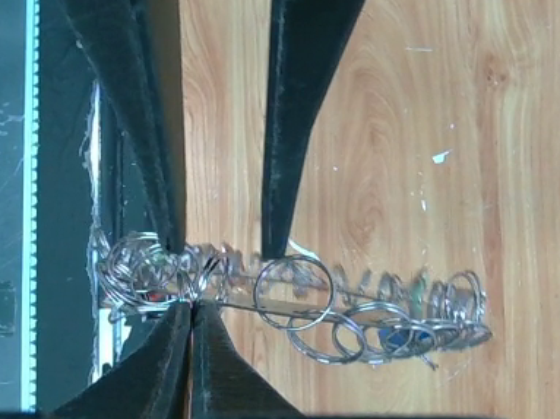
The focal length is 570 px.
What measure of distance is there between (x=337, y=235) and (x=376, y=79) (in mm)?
137

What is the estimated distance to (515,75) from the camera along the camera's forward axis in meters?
0.503

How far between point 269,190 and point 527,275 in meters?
0.412

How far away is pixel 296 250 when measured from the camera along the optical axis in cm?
48.2

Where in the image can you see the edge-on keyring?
[383,314]

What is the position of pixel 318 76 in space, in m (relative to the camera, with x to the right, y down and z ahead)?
(0.007, -0.026, 0.113)

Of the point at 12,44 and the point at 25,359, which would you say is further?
the point at 12,44

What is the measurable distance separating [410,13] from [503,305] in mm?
257

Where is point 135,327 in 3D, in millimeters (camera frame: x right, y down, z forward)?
(-123, 101, 471)

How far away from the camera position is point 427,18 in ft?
1.664

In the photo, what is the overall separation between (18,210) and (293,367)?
27.4 cm

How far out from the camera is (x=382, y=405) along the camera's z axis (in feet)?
1.536

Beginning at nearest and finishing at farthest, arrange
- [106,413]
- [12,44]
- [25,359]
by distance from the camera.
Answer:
[106,413] < [25,359] < [12,44]

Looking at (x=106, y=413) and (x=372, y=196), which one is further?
(x=372, y=196)

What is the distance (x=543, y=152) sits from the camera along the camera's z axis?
1.626ft

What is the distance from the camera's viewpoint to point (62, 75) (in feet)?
1.618

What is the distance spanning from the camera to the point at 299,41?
0.355 ft

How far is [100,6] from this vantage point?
102 mm
